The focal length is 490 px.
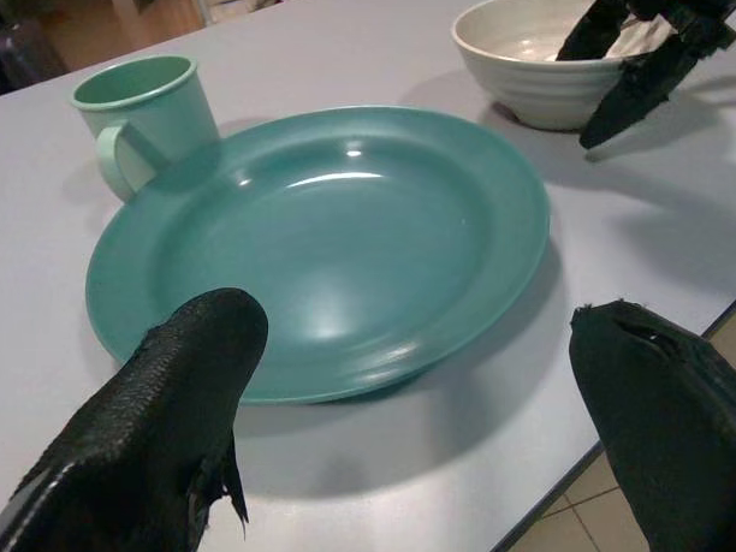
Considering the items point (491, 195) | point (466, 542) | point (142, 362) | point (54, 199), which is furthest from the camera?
point (54, 199)

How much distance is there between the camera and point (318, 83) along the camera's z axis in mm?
426

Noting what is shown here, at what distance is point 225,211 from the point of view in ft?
0.957

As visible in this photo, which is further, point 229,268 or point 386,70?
point 386,70

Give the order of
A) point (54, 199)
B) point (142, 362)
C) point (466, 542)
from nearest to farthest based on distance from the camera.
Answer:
point (142, 362)
point (466, 542)
point (54, 199)

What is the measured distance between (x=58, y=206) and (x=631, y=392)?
37.3 centimetres

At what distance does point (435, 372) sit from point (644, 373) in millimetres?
126

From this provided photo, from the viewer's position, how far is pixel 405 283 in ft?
0.765

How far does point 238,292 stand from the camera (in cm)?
9.5

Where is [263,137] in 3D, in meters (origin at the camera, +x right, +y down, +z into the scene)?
(-0.066, -0.087, 0.309)

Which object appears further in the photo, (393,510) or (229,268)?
(229,268)

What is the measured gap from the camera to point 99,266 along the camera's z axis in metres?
0.238

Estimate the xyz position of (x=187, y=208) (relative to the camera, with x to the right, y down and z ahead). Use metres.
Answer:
(-0.104, -0.039, 0.282)

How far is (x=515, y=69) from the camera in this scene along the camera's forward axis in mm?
279

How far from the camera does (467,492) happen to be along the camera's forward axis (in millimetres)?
167

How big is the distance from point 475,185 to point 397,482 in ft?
0.509

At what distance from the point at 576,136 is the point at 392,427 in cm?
22.5

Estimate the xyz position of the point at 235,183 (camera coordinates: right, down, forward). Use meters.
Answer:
(-0.081, -0.057, 0.301)

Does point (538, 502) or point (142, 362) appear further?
point (538, 502)

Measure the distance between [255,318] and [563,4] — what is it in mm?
364

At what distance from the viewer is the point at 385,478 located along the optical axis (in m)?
0.173

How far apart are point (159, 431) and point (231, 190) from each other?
25.4 centimetres

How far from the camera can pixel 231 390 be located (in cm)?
8.4
